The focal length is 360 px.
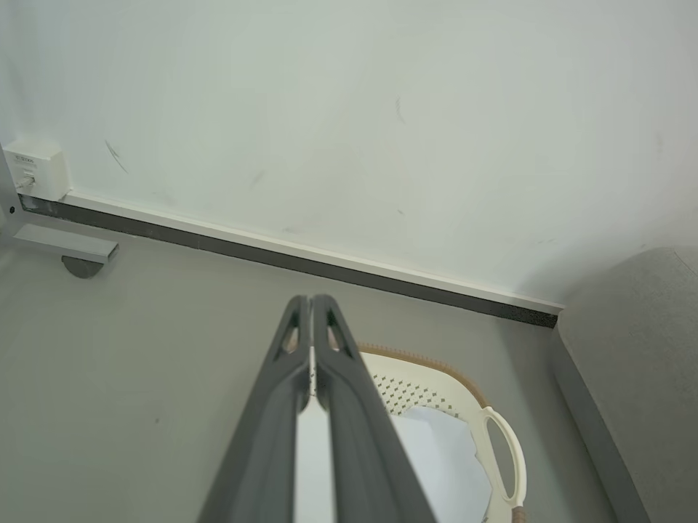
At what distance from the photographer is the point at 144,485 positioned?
1.295ft

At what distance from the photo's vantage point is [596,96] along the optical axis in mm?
577

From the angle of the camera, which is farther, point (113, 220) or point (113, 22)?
point (113, 220)

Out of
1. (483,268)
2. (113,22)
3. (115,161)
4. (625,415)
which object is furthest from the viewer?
(483,268)

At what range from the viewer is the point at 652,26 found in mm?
520

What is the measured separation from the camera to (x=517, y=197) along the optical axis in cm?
68.3

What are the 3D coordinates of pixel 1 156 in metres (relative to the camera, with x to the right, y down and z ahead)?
(-0.521, -0.162, 0.465)

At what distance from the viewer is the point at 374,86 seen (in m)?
0.559

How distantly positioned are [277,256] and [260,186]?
163 mm

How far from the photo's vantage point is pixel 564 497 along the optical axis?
567 mm

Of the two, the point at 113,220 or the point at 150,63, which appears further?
the point at 113,220

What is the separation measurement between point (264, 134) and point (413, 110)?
244 millimetres

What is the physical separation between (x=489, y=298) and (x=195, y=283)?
2.068 feet

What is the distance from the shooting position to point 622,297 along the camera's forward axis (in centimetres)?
60.5

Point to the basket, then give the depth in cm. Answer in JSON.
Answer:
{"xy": [455, 386], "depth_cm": 49.4}

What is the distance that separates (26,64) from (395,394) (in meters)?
0.783

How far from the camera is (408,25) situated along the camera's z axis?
0.511 m

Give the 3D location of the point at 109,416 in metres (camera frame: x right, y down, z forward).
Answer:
(-0.329, 0.215, 0.438)
